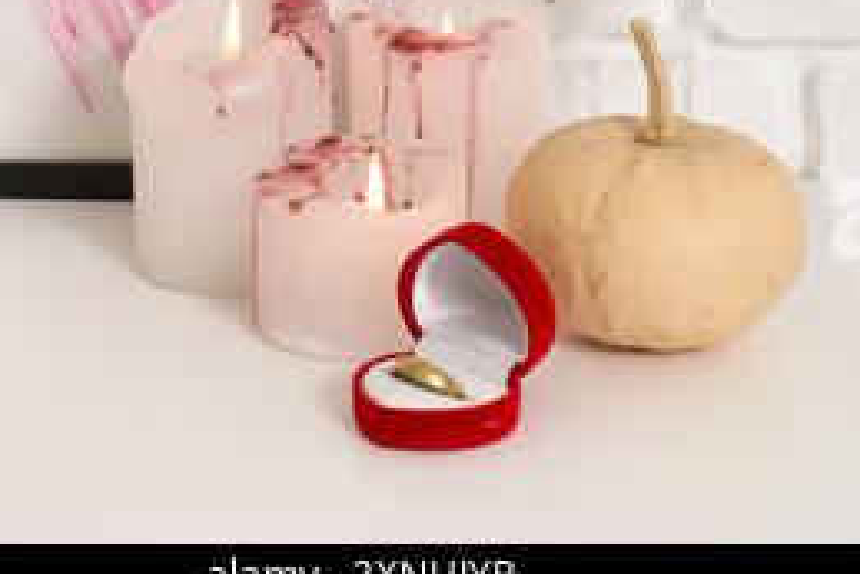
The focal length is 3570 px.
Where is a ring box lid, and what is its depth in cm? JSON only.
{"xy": [479, 300], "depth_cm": 110.5}
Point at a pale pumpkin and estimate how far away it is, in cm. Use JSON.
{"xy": [659, 223], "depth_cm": 110.5}
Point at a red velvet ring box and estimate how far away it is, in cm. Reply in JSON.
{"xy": [463, 340], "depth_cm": 109.8}
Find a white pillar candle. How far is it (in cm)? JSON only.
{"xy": [220, 124], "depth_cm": 118.5}
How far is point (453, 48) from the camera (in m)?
1.199
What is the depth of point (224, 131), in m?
1.186
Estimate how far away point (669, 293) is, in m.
1.108
